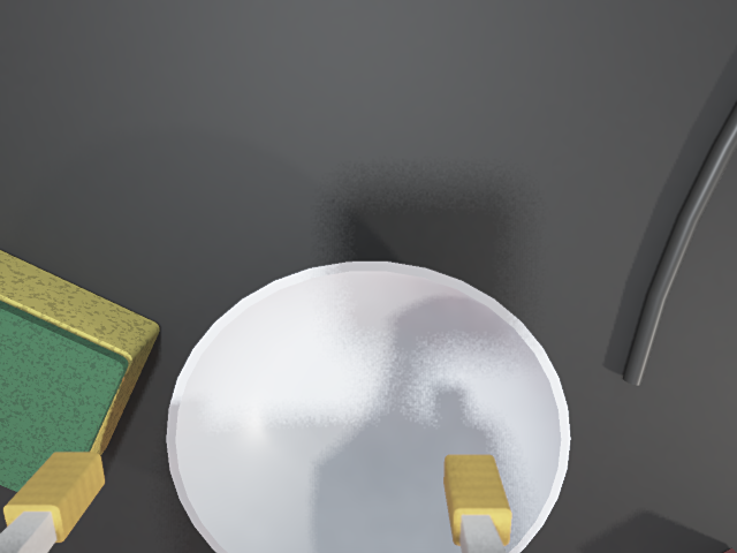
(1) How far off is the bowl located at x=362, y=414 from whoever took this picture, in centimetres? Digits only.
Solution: 22.7
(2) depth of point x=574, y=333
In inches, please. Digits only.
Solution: 8.7
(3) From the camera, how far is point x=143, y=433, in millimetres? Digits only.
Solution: 234
